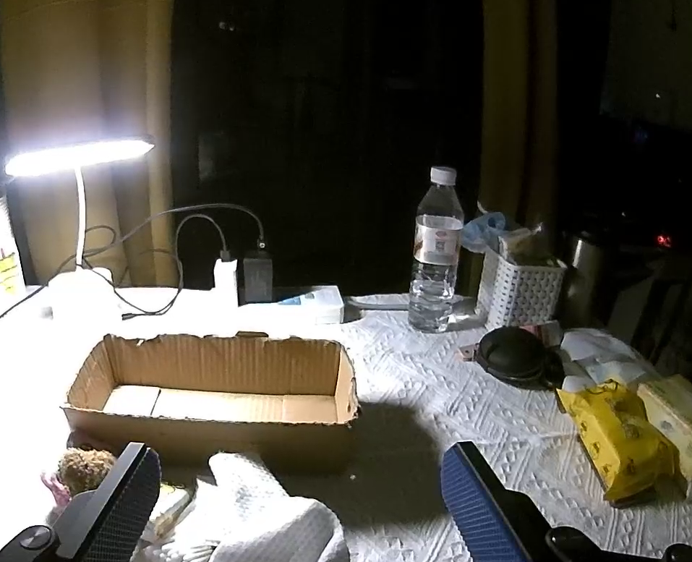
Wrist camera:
- the white towel located at (271, 548) distance to camera: 215 millimeters
- the empty cardboard box located at (213, 396) z distance from camera: 449 millimeters
